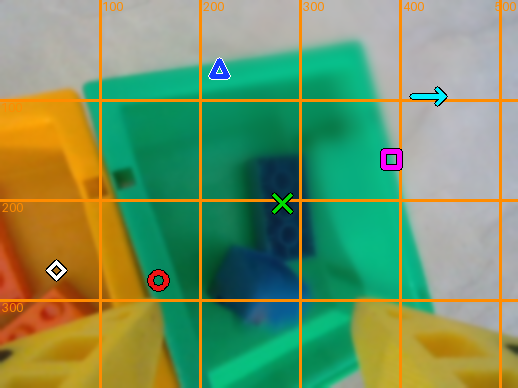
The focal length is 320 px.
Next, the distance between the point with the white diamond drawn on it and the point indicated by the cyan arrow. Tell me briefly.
~31.0 cm
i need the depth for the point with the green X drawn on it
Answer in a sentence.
I'd estimate 19.0 cm.
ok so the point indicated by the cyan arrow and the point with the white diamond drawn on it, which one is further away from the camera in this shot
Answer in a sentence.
The point indicated by the cyan arrow is farther.
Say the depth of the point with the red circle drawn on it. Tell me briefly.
Estimated at 11.2 cm.
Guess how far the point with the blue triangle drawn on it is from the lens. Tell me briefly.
About 12.3 cm.
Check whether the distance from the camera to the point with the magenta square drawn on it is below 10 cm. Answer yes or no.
No.
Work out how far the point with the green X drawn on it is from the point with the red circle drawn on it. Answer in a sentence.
The distance is about 9.7 cm.
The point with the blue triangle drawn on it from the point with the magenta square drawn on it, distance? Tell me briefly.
approx 9.0 cm
